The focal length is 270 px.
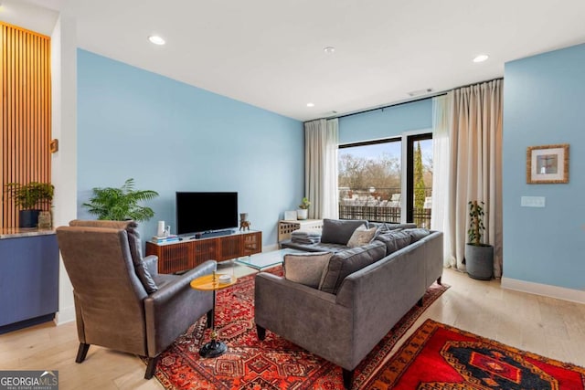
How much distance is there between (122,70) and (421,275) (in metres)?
4.31

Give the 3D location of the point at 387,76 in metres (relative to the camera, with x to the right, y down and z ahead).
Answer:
(1.33, -1.67, 3.81)

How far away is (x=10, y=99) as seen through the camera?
2691mm

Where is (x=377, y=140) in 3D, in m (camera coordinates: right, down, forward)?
(1.70, -1.10, 5.44)

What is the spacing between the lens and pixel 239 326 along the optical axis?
8.07 ft

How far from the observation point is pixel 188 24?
8.71 ft

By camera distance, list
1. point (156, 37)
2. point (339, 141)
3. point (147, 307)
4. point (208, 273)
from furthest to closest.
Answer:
point (339, 141)
point (156, 37)
point (208, 273)
point (147, 307)

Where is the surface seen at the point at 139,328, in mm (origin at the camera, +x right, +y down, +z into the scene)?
(-992, 865, 1758)

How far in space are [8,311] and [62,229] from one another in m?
1.31

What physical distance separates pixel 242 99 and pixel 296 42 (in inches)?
80.9

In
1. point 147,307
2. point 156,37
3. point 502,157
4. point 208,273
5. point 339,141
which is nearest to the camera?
point 147,307

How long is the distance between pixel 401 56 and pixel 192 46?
2444 millimetres

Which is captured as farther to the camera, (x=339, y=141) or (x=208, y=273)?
(x=339, y=141)

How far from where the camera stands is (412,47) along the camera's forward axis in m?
3.04

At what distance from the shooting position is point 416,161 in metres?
4.98

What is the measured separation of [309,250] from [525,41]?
3596 millimetres

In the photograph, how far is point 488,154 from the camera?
4.00 meters

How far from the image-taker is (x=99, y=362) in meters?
1.94

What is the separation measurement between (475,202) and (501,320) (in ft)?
6.11

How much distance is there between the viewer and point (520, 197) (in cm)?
339

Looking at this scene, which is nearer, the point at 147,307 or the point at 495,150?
the point at 147,307

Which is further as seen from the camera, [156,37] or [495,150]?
[495,150]

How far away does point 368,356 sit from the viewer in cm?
203
